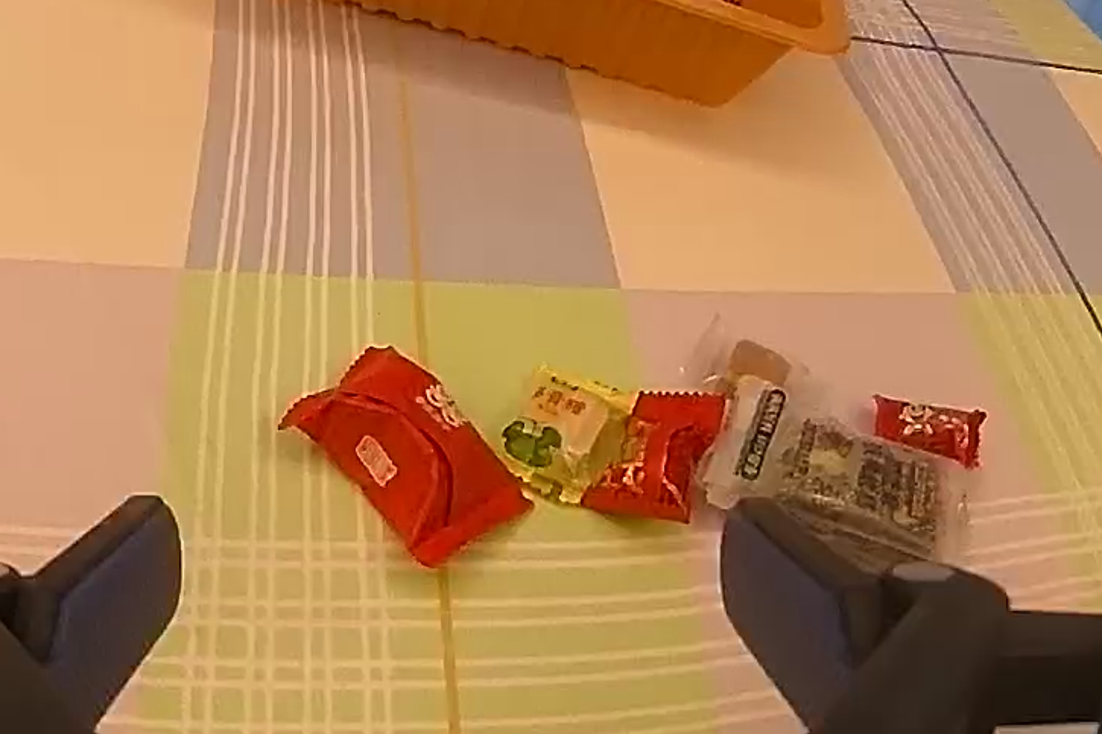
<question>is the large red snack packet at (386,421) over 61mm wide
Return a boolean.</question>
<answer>False</answer>
